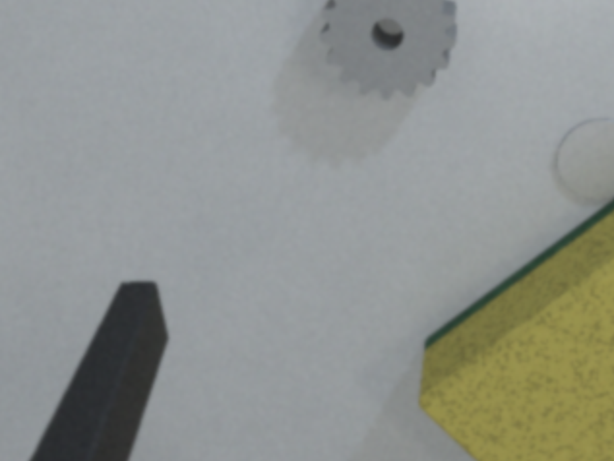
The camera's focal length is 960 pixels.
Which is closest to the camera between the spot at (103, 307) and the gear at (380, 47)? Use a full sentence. Looking at the spot at (103, 307) and the gear at (380, 47), the camera sits closer to the gear at (380, 47).
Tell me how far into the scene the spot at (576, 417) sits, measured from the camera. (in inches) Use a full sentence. The spot at (576, 417) lies at roughly 10.0 in from the camera.
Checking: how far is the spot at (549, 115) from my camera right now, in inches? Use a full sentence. In camera coordinates, the spot at (549, 115) has a depth of 9.9 in.
